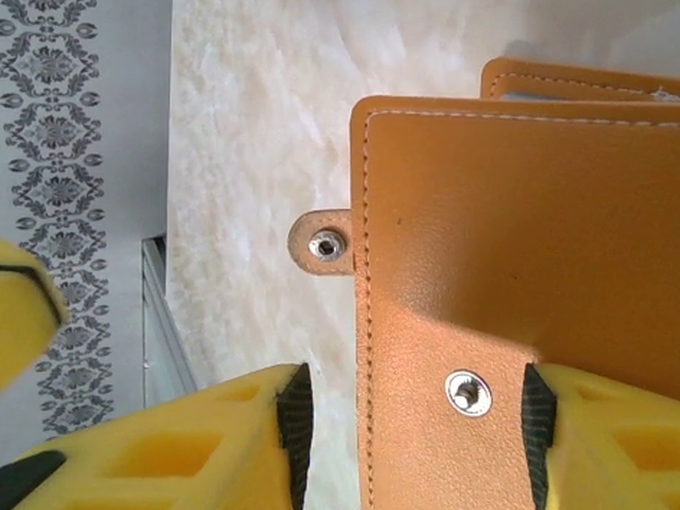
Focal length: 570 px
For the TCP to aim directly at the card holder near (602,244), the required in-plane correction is three centimetres right and two centimetres up.
